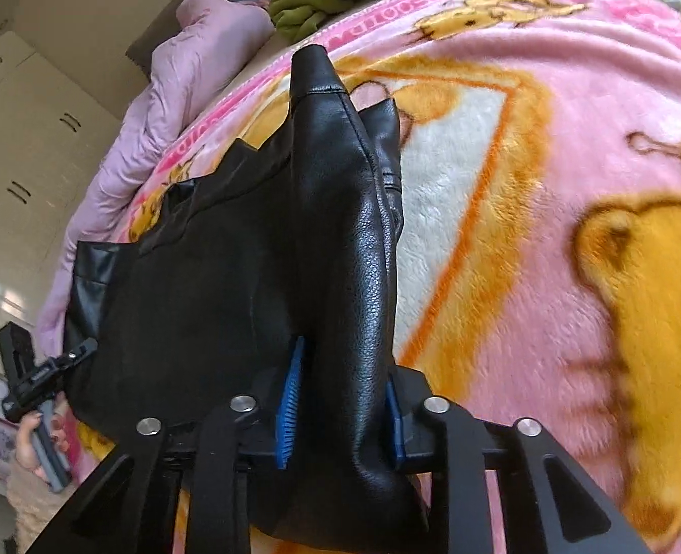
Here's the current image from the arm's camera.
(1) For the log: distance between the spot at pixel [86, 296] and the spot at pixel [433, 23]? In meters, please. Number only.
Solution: 0.565
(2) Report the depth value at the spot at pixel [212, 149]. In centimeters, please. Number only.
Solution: 44.9
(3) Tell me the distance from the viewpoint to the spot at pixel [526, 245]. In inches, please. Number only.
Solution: 4.9
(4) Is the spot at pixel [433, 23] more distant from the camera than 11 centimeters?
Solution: Yes
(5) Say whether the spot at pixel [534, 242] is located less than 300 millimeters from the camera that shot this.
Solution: Yes
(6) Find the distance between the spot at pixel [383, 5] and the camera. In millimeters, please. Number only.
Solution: 424
